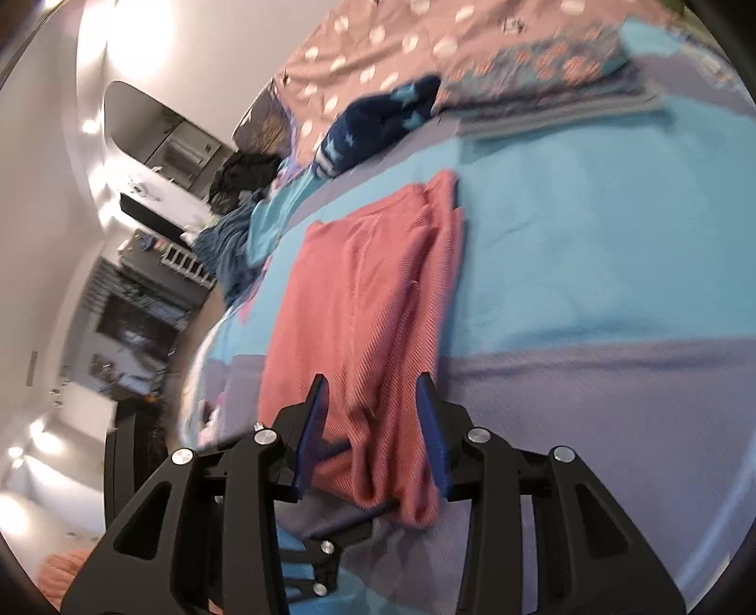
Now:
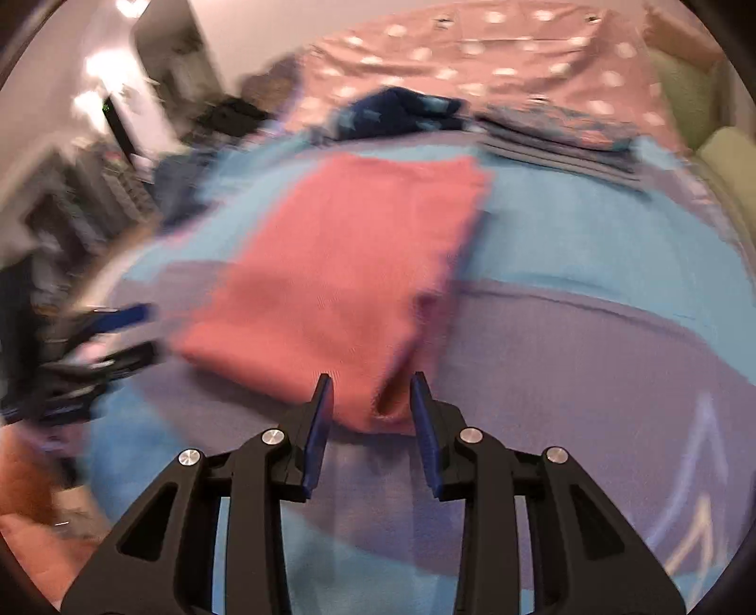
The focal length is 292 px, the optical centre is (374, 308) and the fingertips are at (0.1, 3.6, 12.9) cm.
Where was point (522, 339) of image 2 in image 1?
[526, 427]
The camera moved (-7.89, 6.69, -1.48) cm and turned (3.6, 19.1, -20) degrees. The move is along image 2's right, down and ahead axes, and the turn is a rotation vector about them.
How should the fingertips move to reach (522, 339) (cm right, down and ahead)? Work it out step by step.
Match in image 1: (526, 427)
Lens distortion: noticeable, but triangulation still works here
Without the rotation = (526, 427) rotated by (-3.6, -19.1, 20) degrees = (373, 464)
Disparity in x = 373 - 522 = -149 px
Pixels from centre = 373 - 374 = -1 px
Depth = (focal length × move right - pixels from centre × move ahead) / disparity = (292 × (-7.89) - (-1) × (-1.48)) / (-149) = (-2303.88 - 1.48) / (-149) = -2305.36 / (-149) = 15.5 cm
Right of the camera ≈ 8.7 cm
Down from the camera ≈ 1.8 cm
Offset = (right, down, depth) - fingertips = (8.7, 1.8, 15.5) - (0.1, 3.6, 12.9) = (8.6, -1.8, 2.6) cm
Between the fingers? no
